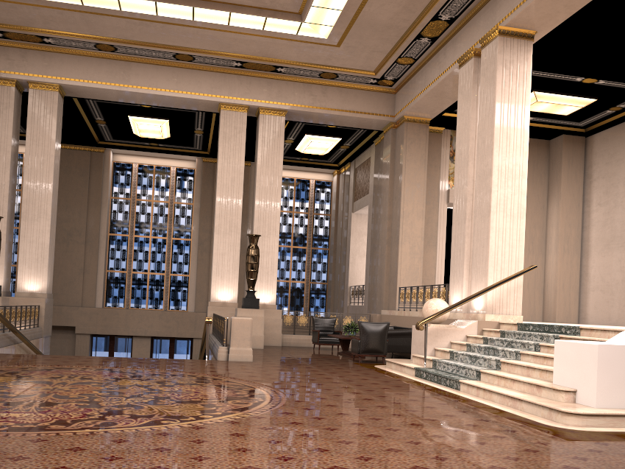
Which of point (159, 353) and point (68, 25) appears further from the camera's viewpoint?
point (159, 353)

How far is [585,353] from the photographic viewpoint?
6813 mm

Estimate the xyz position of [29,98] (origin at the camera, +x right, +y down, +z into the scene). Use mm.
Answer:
(-7094, -3380, 16714)

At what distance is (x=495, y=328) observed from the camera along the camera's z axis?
38.0ft

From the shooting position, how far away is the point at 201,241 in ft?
78.2

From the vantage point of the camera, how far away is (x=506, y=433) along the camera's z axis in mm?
5680

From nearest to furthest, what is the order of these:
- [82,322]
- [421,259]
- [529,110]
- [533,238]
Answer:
1. [529,110]
2. [421,259]
3. [533,238]
4. [82,322]

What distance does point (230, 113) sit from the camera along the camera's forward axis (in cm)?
1766

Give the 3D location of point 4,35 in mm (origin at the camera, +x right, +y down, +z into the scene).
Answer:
(-7428, -4752, 16228)

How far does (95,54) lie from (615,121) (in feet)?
44.8

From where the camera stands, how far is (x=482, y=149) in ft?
40.7

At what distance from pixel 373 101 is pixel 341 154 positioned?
16.6 ft

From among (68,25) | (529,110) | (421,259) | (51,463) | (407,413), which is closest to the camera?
(51,463)

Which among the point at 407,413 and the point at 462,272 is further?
the point at 462,272

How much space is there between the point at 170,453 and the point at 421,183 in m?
14.3

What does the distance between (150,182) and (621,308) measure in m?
16.4

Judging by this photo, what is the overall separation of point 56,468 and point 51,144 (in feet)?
46.9

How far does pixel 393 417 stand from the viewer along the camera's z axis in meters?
6.29

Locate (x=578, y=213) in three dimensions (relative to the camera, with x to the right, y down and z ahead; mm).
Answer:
(7621, -605, 18583)

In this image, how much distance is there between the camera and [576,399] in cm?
689

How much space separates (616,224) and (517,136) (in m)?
6.85

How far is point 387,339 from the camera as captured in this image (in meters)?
14.0
